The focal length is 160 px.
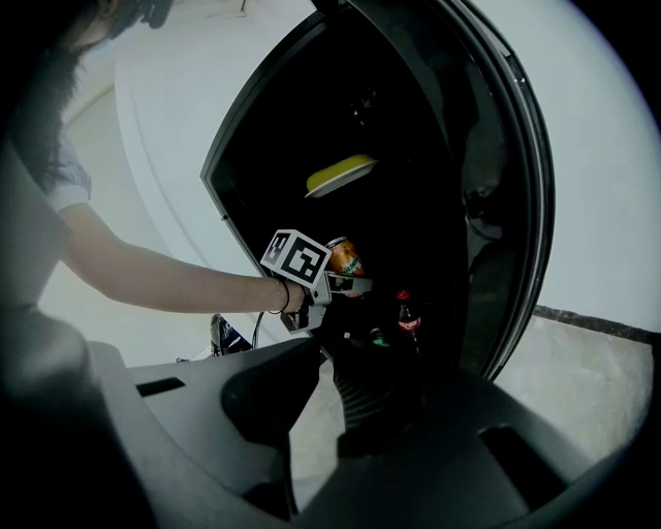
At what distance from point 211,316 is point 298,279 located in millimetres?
932

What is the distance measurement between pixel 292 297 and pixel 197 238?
616 mm

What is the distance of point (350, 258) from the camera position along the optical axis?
0.290 m

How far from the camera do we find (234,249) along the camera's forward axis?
0.611 metres

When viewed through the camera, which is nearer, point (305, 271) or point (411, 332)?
point (305, 271)

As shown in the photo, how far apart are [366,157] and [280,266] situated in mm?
233

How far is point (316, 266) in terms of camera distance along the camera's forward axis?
0.726 ft

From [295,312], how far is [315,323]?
1.68 inches

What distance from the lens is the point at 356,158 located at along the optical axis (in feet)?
0.820

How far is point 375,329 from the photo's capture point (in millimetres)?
571

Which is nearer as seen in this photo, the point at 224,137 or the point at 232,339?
the point at 224,137

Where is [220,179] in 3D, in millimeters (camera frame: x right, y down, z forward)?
(-213, -162, 241)

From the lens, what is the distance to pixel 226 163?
21.7 cm

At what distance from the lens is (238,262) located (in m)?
0.626

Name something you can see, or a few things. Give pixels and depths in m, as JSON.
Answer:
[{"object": "red cap", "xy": [403, 296], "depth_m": 0.328}, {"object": "shallow white dish", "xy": [339, 183], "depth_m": 0.246}]

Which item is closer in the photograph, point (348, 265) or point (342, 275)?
point (342, 275)

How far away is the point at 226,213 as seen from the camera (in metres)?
0.262

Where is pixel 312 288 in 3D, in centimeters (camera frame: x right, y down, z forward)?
(-2.8, 3.6, 22.0)
